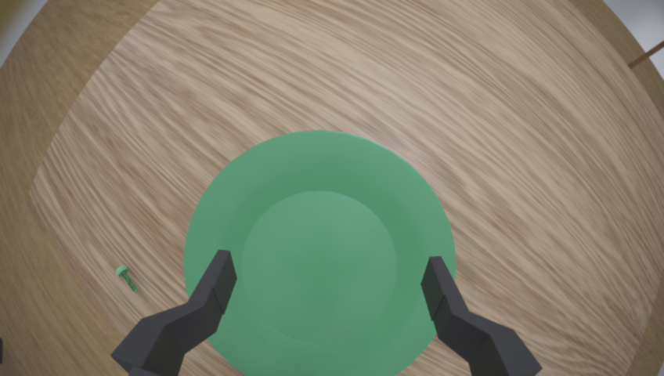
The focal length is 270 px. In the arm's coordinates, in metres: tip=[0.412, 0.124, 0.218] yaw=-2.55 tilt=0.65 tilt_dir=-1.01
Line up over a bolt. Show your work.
Bolt: pixel (124, 275)
Going straight down, the gripper lands at: (326, 250)
Gap right in the picture ~ -0.211 m
Gap up in the picture ~ -0.045 m
Picture right, in the arm's axes = (cos(yaw), sin(yaw)) = (cos(-2.55), sin(-2.55)) = (-0.830, -0.558)
Picture up, in the arm's axes = (-sin(yaw), cos(yaw)) = (0.558, -0.830)
Move = gap right * picture right + gap up * picture up = -0.211 * (-0.830, -0.558) + (-0.045) * (0.558, -0.830) = (0.150, 0.155) m
Target = tip + move = (0.412, 0.124) + (0.150, 0.155) = (0.562, 0.279) m
Distance to move = sqrt(0.150**2 + 0.155**2) = 0.216 m
Lined up before the move (within 0.02 m)? 0.216 >= 0.02, so no
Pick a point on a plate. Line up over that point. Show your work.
Plate: pixel (321, 256)
Going straight down, the gripper lands at: (326, 250)
Gap right in the picture ~ -0.005 m
Gap up in the picture ~ -0.005 m
Picture right, in the arm's axes = (cos(yaw), sin(yaw)) = (cos(-2.55), sin(-2.55)) = (-0.830, -0.558)
Picture up, in the arm's axes = (-sin(yaw), cos(yaw)) = (0.558, -0.830)
Move = gap right * picture right + gap up * picture up = -0.005 * (-0.830, -0.558) + (-0.005) * (0.558, -0.830) = (0.001, 0.007) m
Target = tip + move = (0.412, 0.124) + (0.001, 0.007) = (0.413, 0.131) m
Distance to move = sqrt(0.001**2 + 0.007**2) = 0.007 m
Lined up before the move (within 0.02 m)? 0.007 < 0.02, so yes
